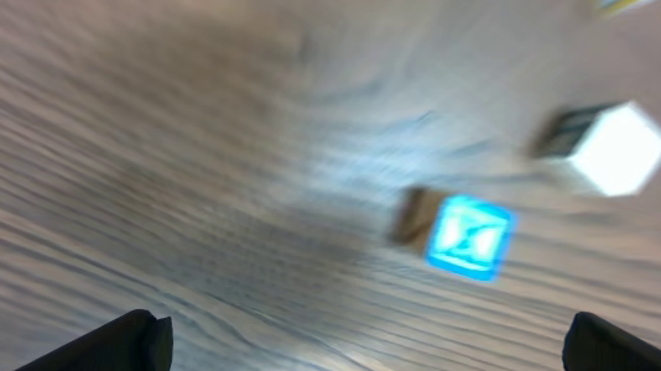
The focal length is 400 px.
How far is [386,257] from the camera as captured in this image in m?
0.193

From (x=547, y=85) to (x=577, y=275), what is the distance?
102 mm

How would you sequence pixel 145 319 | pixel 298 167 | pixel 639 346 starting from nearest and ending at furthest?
pixel 639 346, pixel 145 319, pixel 298 167

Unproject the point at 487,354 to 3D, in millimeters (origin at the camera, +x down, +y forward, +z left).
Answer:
(88, 203, -82)

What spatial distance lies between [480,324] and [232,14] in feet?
0.627

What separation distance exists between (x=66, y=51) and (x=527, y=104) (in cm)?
21.1

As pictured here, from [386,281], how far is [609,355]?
0.126 metres

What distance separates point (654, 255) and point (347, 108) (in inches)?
7.52

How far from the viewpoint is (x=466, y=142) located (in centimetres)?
19.5

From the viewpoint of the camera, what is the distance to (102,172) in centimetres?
17.5

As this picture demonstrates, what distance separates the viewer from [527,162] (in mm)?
200

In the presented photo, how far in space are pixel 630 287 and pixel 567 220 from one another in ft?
0.188

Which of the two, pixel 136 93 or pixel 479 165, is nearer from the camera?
pixel 136 93

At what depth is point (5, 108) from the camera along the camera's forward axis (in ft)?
0.557

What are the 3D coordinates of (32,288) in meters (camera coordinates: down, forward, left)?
(0.044, 0.174, 0.125)

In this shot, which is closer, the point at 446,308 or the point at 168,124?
the point at 168,124

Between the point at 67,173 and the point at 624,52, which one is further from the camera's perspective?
the point at 624,52

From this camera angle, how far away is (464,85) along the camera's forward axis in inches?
7.61

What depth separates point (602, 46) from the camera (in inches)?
7.94

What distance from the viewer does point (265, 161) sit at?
18.4 centimetres

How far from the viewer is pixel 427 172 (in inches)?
7.60

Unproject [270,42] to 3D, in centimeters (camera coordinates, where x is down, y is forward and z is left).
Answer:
(-6.3, 18.1, 2.6)

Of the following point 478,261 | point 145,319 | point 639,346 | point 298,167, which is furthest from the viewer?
point 298,167
